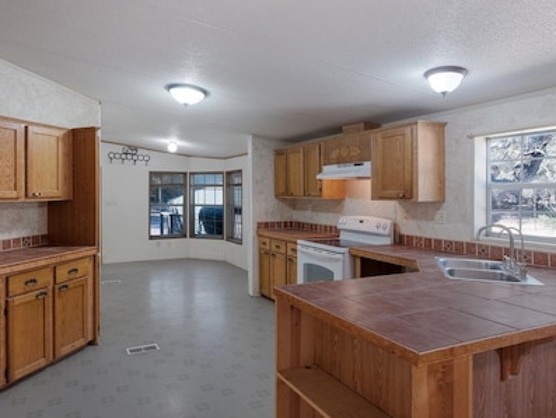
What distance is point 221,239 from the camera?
8.17 metres

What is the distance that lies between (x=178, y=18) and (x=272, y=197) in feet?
12.7

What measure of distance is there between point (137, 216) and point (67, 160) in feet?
14.7

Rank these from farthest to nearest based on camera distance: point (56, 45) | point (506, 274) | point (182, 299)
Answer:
point (182, 299), point (506, 274), point (56, 45)

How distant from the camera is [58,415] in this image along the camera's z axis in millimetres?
2377

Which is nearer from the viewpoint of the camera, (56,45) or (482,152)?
(56,45)

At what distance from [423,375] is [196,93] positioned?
275 cm

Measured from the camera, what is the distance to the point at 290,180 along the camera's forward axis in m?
5.39

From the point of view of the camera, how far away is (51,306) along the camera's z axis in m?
2.97

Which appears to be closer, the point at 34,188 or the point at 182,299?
the point at 34,188

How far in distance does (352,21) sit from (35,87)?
2952 mm

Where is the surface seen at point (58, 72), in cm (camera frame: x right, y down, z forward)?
(-199, -123, 306)

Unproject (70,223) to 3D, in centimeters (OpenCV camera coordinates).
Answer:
(-211, 15, 351)

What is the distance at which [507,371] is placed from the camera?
1783 mm

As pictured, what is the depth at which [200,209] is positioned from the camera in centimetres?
840

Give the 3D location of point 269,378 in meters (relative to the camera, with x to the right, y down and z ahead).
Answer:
(-0.10, 1.36, 3.12)

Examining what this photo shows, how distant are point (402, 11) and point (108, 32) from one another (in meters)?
1.72

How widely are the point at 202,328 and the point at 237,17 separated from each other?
10.6ft

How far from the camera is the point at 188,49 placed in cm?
242

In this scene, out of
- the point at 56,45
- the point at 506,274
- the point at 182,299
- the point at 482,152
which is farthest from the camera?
the point at 182,299

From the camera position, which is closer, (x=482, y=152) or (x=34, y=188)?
(x=34, y=188)

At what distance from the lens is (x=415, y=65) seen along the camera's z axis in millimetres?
2622

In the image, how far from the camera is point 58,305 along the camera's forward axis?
9.99 feet
